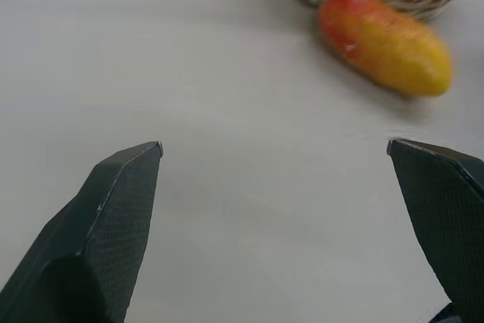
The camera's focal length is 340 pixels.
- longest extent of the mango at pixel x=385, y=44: 11.5 cm
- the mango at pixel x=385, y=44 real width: 5.5 cm
